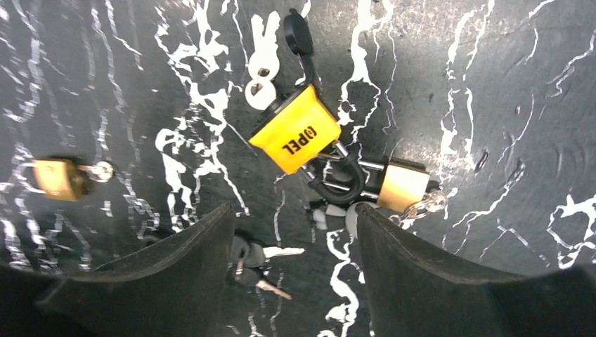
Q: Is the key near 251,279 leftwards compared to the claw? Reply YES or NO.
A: YES
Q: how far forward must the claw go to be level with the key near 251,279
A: approx. 0.6 inches
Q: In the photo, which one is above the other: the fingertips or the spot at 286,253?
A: the fingertips
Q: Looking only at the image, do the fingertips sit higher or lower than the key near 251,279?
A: higher
